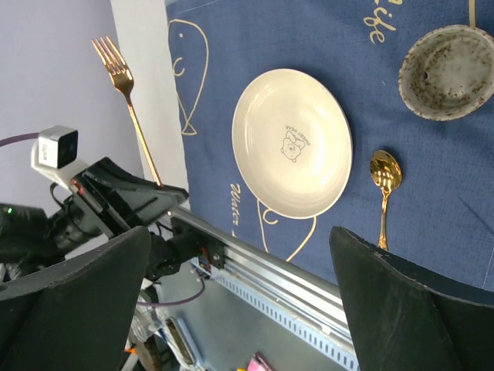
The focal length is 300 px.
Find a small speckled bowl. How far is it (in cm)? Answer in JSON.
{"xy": [446, 71], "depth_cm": 26.5}
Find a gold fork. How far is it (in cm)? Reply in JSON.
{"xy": [119, 71], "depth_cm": 34.7}
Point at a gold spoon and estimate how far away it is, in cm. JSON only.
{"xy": [384, 168], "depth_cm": 32.1}
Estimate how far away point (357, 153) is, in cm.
35.0
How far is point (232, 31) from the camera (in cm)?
43.7
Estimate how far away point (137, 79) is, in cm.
69.3
